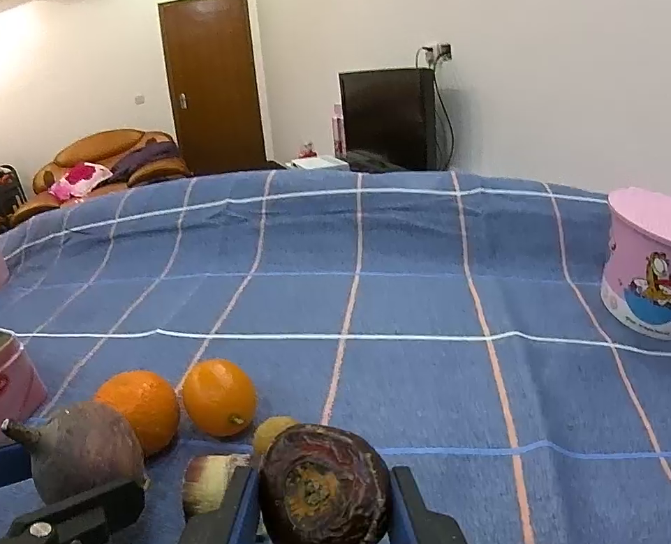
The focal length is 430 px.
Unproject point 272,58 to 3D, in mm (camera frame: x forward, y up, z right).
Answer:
(3690, 2059, -555)

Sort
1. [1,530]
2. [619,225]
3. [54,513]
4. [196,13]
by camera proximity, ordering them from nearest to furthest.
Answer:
[54,513] < [1,530] < [619,225] < [196,13]

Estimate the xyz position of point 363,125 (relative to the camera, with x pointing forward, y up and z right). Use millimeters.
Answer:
(1948, 698, 133)

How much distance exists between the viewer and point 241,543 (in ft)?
0.255

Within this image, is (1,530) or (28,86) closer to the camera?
(1,530)

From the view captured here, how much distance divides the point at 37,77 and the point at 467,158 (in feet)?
13.218

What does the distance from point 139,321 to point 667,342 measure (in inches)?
15.40

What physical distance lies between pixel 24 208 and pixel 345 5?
113.22 inches

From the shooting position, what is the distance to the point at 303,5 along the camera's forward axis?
2.668 metres

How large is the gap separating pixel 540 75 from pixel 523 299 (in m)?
1.119

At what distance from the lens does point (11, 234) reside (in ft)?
1.610

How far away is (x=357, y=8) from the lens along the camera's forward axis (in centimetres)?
201.5

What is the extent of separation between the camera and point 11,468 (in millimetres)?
125

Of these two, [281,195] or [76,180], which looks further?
[76,180]

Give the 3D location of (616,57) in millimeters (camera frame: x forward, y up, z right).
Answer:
(814, 590, 693)

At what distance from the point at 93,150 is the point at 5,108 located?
1.235 m

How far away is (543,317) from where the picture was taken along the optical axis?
0.269m

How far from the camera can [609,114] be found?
2.946 feet

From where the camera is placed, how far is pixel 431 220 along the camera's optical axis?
36.3cm

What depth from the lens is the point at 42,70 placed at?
123.90 inches

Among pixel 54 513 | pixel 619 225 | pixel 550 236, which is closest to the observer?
pixel 54 513

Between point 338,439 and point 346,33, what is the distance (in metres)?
2.558

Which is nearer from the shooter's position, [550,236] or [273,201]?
[550,236]
